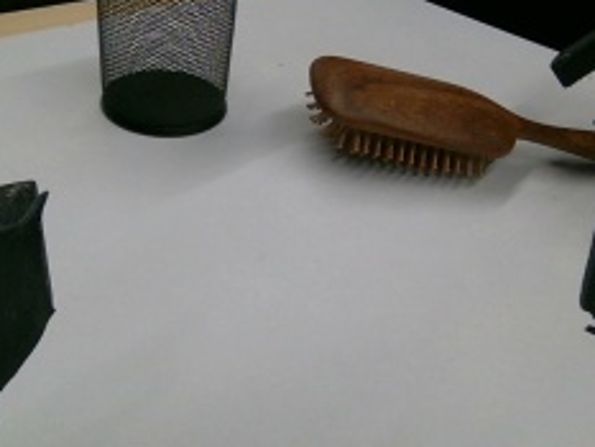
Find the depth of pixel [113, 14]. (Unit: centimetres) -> 29.9
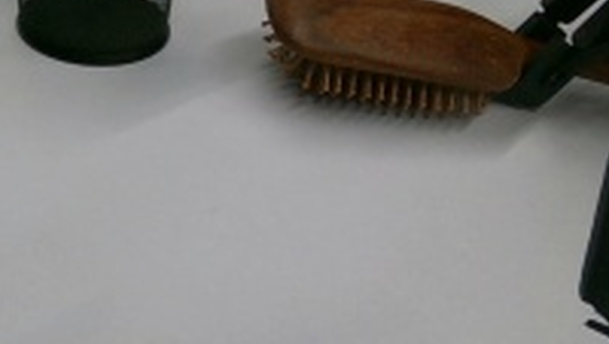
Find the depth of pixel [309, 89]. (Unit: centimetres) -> 34.1
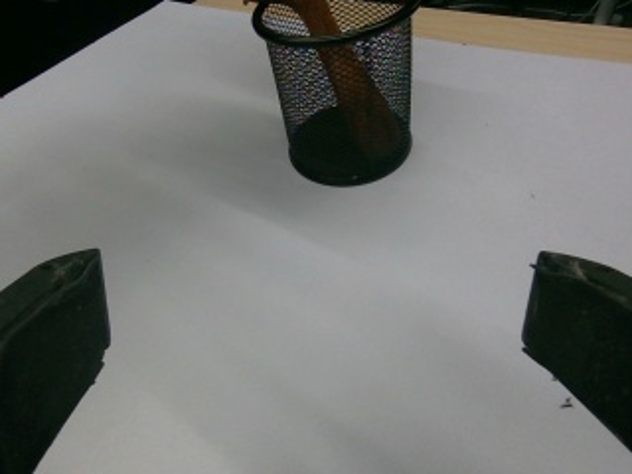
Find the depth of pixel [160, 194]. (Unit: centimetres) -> 29.4
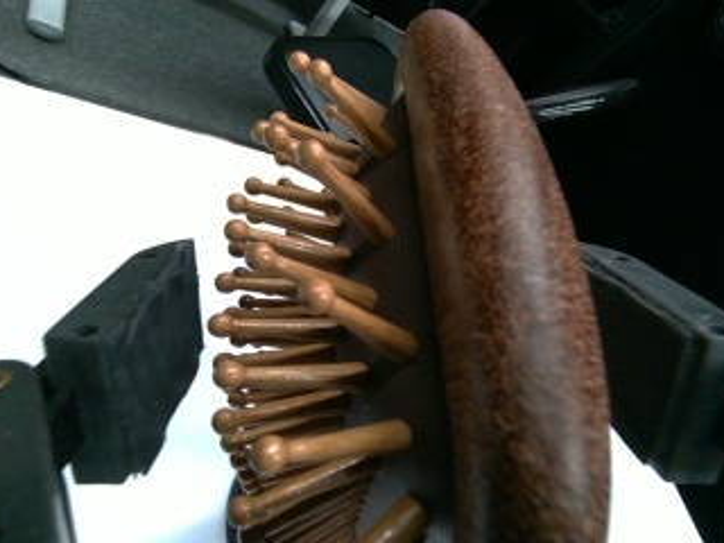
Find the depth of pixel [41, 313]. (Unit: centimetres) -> 20.3
